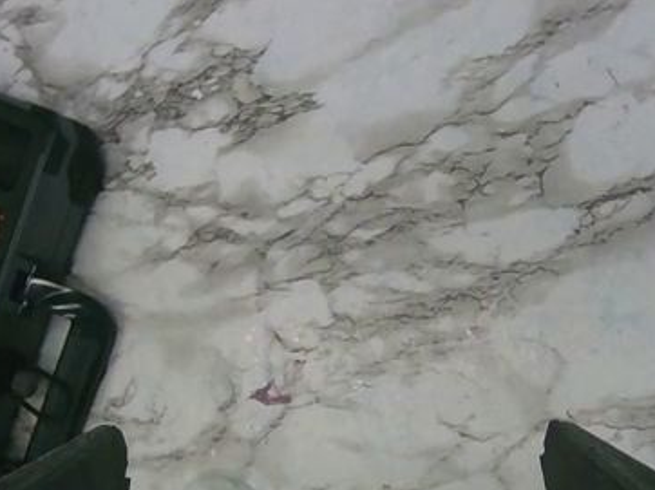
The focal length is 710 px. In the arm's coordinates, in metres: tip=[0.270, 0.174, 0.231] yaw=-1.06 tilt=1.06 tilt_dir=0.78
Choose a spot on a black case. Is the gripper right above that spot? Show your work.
Black case: at (28, 160)
Where the gripper would land: (544, 440)
Offset right in the image: about -0.293 m
Offset up in the image: about 0.175 m
Image right, in the arm's axes = (cos(yaw), sin(yaw)) = (cos(-1.06), sin(-1.06)) = (0.489, -0.872)
Image up, in the arm's axes = (-sin(yaw), cos(yaw)) = (0.872, 0.489)
Move = offset right * image right + offset up * image up = -0.293 * (0.489, -0.872) + 0.175 * (0.872, 0.489) = (0.009, 0.341) m
Goal = tip + move = (0.270, 0.174) + (0.009, 0.341) = (0.279, 0.515) m
Distance to move = sqrt(0.009^2 + 0.341^2) = 0.341 m
Lined up (within 0.02 m)? 0.341 >= 0.02, so no
